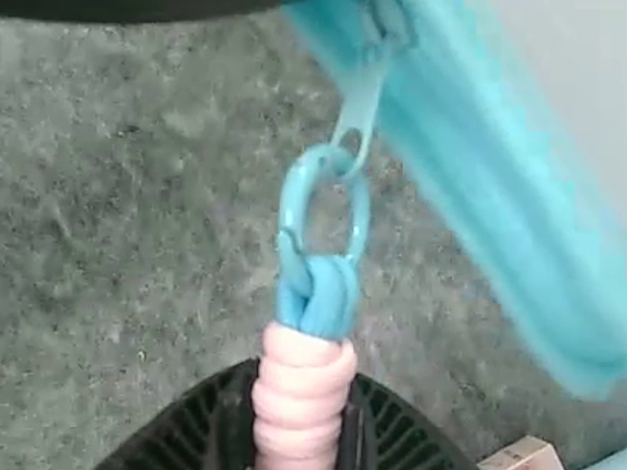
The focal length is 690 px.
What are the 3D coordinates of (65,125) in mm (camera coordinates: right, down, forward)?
(-71, -31, 205)

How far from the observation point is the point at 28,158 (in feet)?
0.666

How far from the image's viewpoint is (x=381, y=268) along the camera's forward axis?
21.4 centimetres

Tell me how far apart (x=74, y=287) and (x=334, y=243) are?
77mm

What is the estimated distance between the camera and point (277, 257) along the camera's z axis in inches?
8.24

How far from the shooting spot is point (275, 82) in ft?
0.701

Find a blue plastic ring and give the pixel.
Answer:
[323,218]

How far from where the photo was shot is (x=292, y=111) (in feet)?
0.700

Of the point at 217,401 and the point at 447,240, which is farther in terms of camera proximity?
the point at 447,240

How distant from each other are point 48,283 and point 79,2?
13.3 cm

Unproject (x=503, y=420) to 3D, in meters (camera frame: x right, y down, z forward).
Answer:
(0.061, 0.059, 0.217)

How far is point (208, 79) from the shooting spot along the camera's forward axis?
21.1 cm

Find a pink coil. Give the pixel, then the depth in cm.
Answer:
(297, 426), 11.7 cm

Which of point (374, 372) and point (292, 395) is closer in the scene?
point (292, 395)

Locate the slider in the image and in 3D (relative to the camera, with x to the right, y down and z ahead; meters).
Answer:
(369, 28), at (0.010, -0.037, 0.127)

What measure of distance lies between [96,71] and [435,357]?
13.3 centimetres

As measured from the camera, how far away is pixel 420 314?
21.5 cm

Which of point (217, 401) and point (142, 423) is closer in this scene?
point (217, 401)

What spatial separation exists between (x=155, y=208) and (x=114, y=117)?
28 mm

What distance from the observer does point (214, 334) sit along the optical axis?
0.678 feet
